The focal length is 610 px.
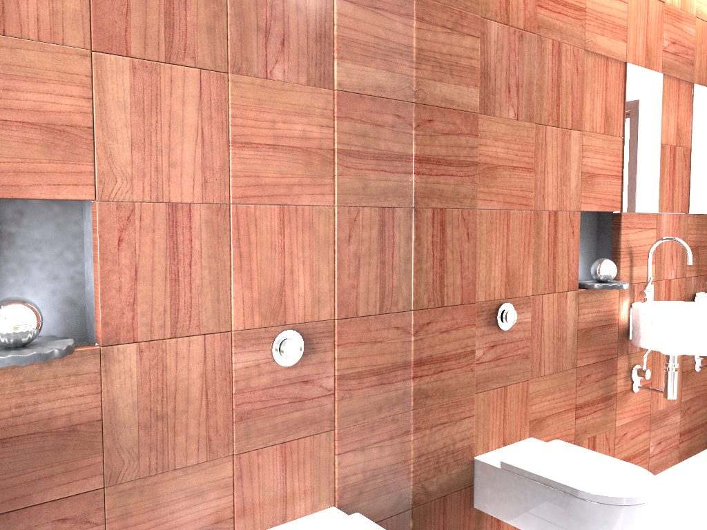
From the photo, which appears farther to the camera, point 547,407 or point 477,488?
point 477,488

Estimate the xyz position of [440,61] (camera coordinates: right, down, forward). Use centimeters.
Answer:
(25, -59, 177)

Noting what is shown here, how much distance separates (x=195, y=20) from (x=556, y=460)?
54.1 inches

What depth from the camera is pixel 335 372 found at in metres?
1.74

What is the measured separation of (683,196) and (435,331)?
0.80 metres

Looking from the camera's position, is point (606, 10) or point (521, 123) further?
point (521, 123)

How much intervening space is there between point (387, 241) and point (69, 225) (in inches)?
33.9

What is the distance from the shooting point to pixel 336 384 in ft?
5.69

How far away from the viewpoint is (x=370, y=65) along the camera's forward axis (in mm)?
1746

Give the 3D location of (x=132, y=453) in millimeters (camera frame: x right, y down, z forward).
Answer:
(-504, 431, 1399)

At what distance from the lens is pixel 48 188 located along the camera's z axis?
4.14 ft

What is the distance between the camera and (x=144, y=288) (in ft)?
4.58

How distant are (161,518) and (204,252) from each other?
64 centimetres

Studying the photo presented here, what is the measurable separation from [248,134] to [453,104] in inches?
23.4

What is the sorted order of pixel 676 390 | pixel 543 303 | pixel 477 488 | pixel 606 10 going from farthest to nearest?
1. pixel 477 488
2. pixel 543 303
3. pixel 606 10
4. pixel 676 390

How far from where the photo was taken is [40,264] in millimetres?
1365

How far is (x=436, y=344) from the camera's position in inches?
71.9

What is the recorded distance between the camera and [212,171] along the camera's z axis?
148cm

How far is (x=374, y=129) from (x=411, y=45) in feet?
0.97

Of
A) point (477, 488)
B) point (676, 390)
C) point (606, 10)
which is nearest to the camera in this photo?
point (676, 390)

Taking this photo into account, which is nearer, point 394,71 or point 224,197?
point 224,197

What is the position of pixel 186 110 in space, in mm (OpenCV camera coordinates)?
(-390, -361, 1433)

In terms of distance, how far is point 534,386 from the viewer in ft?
5.11
